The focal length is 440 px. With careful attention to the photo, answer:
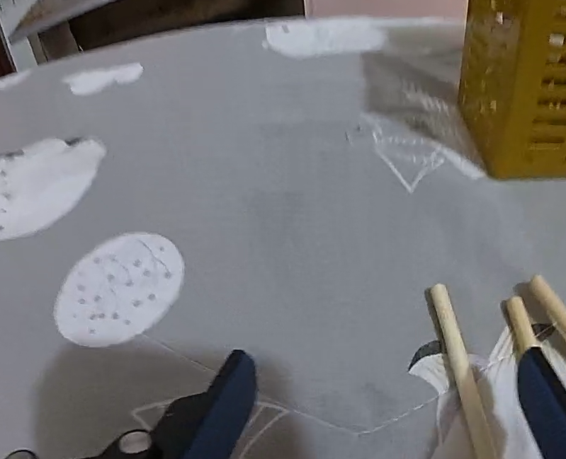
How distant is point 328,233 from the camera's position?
179 mm

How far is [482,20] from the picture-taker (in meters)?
0.180

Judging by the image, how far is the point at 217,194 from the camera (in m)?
0.206

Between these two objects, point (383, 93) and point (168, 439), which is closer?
point (168, 439)

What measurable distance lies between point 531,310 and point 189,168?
0.569ft

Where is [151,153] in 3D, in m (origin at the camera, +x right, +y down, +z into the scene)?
(-0.076, -0.042, 0.240)

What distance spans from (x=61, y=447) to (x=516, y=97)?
226 millimetres

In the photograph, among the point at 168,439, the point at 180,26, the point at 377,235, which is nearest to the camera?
the point at 168,439

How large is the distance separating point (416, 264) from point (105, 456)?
0.423ft

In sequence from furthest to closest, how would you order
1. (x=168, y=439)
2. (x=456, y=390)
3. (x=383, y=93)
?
(x=383, y=93) > (x=456, y=390) > (x=168, y=439)

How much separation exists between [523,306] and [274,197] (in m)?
0.116

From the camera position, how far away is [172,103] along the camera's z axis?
27.7 cm

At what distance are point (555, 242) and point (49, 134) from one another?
32.0 centimetres

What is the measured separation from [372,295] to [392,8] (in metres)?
1.084

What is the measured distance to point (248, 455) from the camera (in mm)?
123

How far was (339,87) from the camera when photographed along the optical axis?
259 millimetres

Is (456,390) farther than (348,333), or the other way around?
(348,333)

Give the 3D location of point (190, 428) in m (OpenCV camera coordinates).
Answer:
(-0.020, 0.039, 0.081)

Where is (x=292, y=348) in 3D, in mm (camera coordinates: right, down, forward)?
(3, 40, 146)

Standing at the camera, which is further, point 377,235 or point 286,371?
point 377,235

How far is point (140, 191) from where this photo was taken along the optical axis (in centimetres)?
21.7

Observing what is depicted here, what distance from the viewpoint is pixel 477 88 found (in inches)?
7.87

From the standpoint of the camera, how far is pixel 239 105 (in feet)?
0.850
